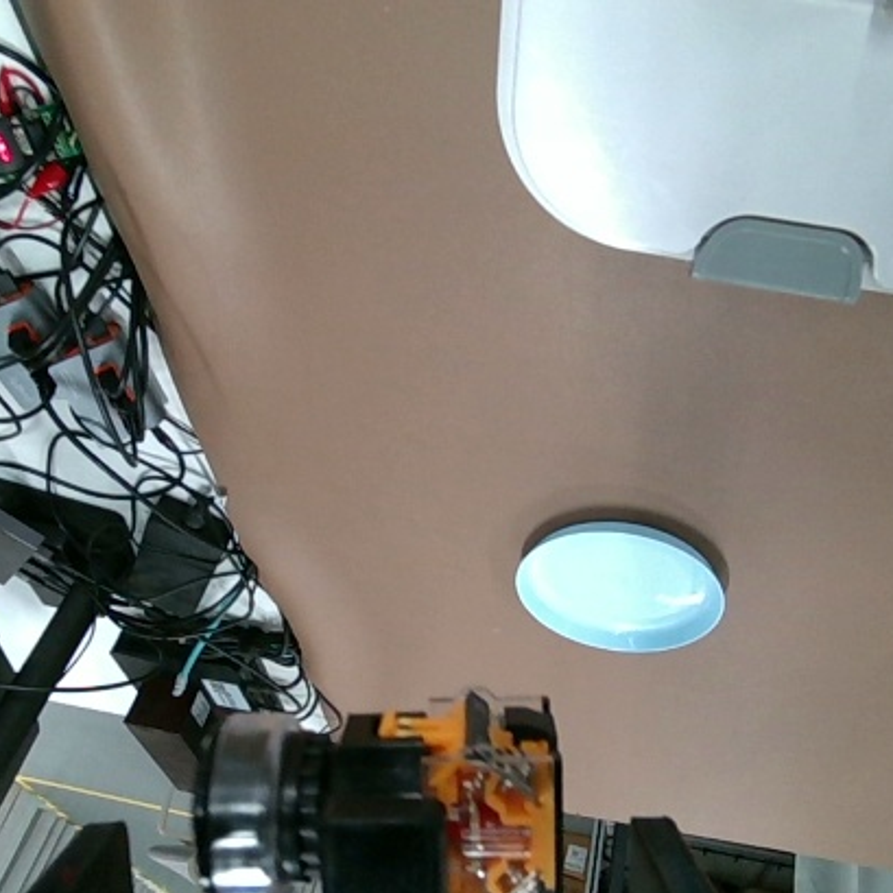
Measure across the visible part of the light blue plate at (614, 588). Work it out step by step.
Real size ≈ 18.1 cm
Edges: (516, 587), (721, 587)
Size in pixels = 721 − 516 = 205 px
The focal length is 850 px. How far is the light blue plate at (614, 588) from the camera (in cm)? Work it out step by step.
Distance = focal length × real size ÷ size in pixels = 850 × 18.1 ÷ 205 = 75.0 cm
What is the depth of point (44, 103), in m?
0.540
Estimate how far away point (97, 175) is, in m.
0.567
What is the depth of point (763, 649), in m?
0.796
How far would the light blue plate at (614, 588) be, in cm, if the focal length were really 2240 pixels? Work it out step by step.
Distance = focal length × real size ÷ size in pixels = 2240 × 18.1 ÷ 205 = 197.8 cm
